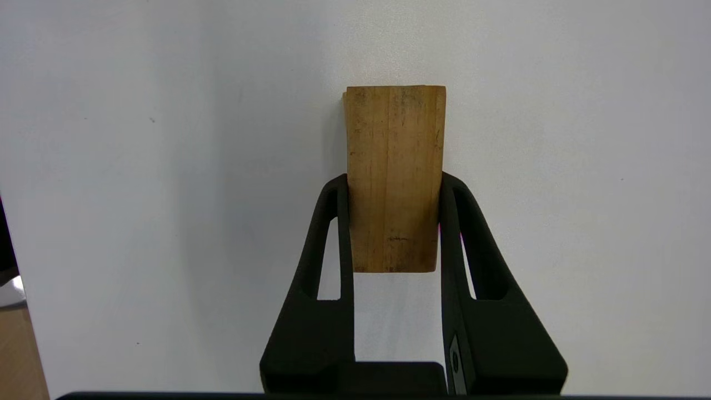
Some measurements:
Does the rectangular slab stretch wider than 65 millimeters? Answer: no
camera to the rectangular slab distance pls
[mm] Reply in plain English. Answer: The camera is 113 millimeters from the rectangular slab.
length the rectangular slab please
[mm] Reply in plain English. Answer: Around 60 millimeters, longest side.
